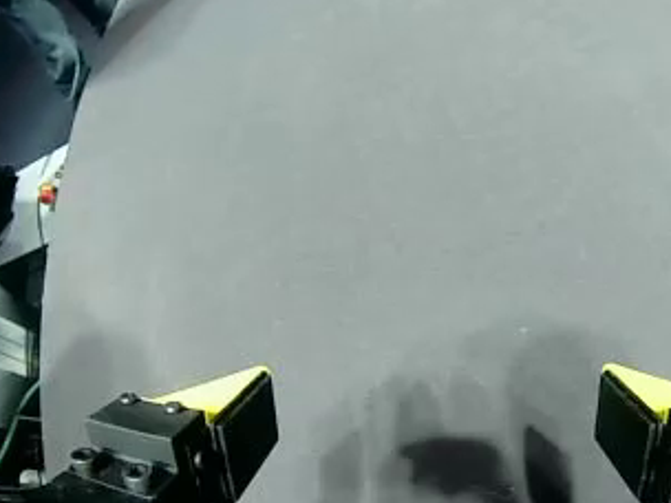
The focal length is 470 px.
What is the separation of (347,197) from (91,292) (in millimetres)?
216

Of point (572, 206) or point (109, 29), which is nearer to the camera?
point (572, 206)

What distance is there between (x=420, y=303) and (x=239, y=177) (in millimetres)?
159

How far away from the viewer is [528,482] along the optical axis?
0.648ft

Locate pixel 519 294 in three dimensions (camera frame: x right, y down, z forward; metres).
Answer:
(0.097, 0.024, 0.236)

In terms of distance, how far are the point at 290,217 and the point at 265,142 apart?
7.0cm

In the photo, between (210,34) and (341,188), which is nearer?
(341,188)

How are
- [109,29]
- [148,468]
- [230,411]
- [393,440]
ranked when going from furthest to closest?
[109,29], [393,440], [230,411], [148,468]

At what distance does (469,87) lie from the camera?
0.30 m

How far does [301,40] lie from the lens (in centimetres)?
37.1

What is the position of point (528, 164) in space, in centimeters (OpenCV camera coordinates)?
(11.6, -5.3, 26.3)

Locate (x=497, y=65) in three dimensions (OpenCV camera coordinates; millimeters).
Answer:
(112, -133, 300)

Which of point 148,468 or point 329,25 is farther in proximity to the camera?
point 329,25

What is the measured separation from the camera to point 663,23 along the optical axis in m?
0.27

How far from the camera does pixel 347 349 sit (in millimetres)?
255

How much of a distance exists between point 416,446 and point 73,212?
34.3cm

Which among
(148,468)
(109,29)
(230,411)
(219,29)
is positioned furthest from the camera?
(109,29)

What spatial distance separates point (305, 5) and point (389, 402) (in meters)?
0.35

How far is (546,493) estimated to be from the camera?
192mm

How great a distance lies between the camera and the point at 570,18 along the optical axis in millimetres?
299

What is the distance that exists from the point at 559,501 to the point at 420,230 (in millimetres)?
170

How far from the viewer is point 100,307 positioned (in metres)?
0.32

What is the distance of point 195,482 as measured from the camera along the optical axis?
77 millimetres
